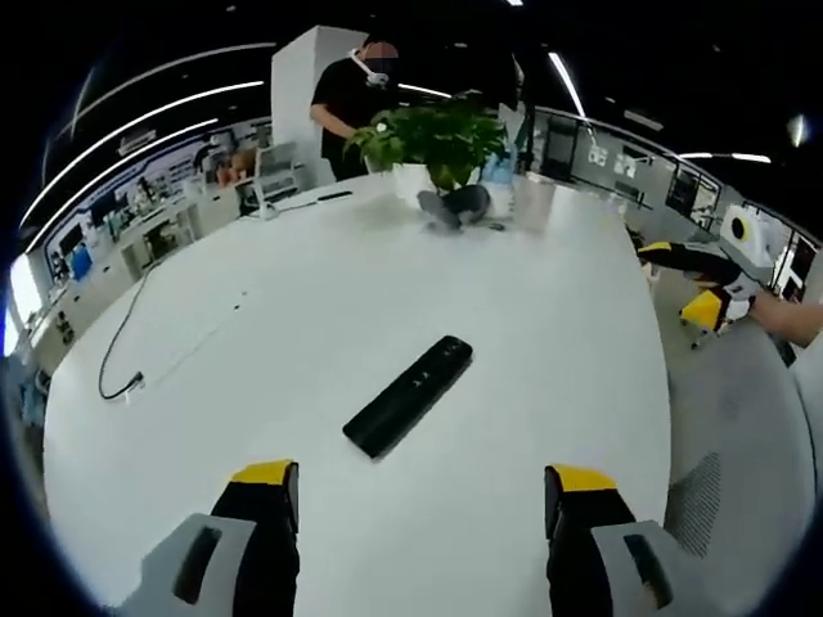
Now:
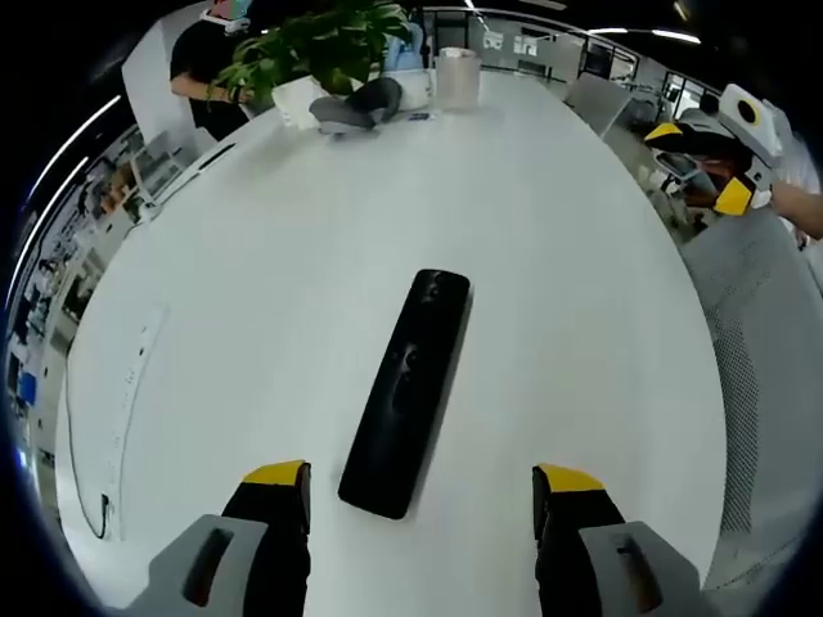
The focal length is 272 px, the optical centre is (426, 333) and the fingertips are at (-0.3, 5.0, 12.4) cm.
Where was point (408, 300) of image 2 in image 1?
[431, 349]
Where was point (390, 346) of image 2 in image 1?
[410, 368]
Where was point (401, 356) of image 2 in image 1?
[414, 374]
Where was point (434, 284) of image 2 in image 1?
[452, 346]
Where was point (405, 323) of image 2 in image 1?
[425, 359]
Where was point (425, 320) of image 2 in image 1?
[436, 361]
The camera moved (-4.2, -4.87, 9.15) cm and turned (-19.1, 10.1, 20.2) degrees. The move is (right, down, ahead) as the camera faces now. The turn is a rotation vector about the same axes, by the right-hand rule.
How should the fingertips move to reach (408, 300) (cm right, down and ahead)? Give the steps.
In image 1: (431, 349)
Lens distortion: small
With the camera's turn undone = (431, 349) rotated by (19.1, -10.1, -20.2) degrees = (372, 264)
Shift in x = 372 − 408 = -36 px
Pixels from centre = 372 − 426 = -54 px
Depth = (focal length × move right − pixels from centre × move ahead) ÷ shift = (272 × (-4.2) − (-54) × 9.15) ÷ (-36) = (-1142.4 − (-494.1)) ÷ (-36) = -648.3 ÷ (-36) = 18.0 cm
Right of the camera = (x − centre x) × depth ÷ focal length = (408 − 426) × 18.0 ÷ 272 = -1.2 cm
Down from the camera = (y − centre y) × depth ÷ focal length = (300 − 333) × 18.0 ÷ 272 = -2.2 cm
Offset = (right, down, depth) − fingertips = (-1.2, -2.2, 18.0) − (-0.3, 5.0, 12.4) = (-0.9, -7.2, 5.6) cm
Between the fingers? no
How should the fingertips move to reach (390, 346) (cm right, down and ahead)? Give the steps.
In image 1: (410, 368)
Lens distortion: small
With the camera's turn undone = (410, 368) rotated by (19.1, -10.1, -20.2) degrees = (358, 290)
Shift in y = 290 − 346 = -56 px
Pixels from centre = 290 − 333 = -43 px
Depth = (focal length × move down − pixels from centre × move ahead) ÷ shift = (272 × (-4.87) − (-43) × 9.15) ÷ (-56) = (-1324.64 − (-393.45)) ÷ (-56) = -931.19 ÷ (-56) = 16.6 cm
Right of the camera = (x − centre x) × depth ÷ focal length = (390 − 426) × 16.6 ÷ 272 = -2.2 cm
Down from the camera = (y − centre y) × depth ÷ focal length = (346 − 333) × 16.6 ÷ 272 = 0.8 cm
Offset = (right, down, depth) − fingertips = (-2.2, 0.8, 16.6) − (-0.3, 5.0, 12.4) = (-1.9, -4.2, 4.2) cm
Between the fingers? no
